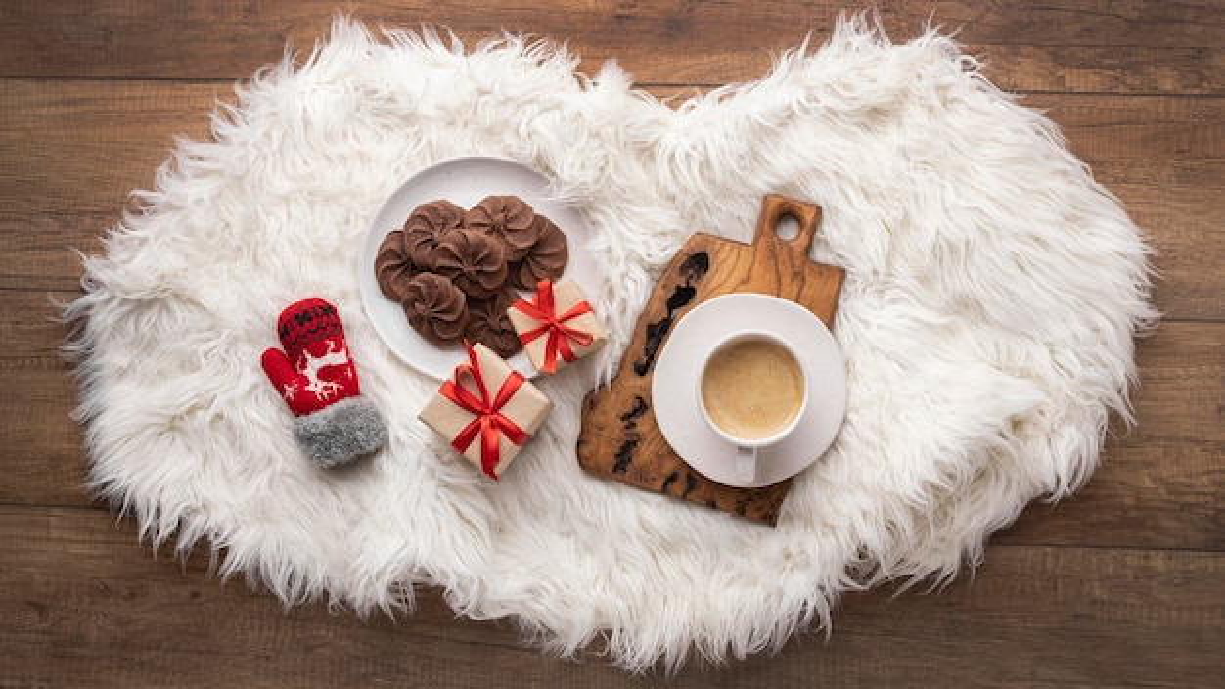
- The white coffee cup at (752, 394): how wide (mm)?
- About 83mm across.
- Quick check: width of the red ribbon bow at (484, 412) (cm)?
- I'd say 7.0cm.
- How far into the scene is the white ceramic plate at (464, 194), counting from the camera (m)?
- It's about 0.932m away.
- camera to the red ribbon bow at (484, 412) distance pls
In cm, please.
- About 88.2cm.
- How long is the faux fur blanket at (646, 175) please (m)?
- I'd say 0.853m.
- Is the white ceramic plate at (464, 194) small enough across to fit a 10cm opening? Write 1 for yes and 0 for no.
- 0
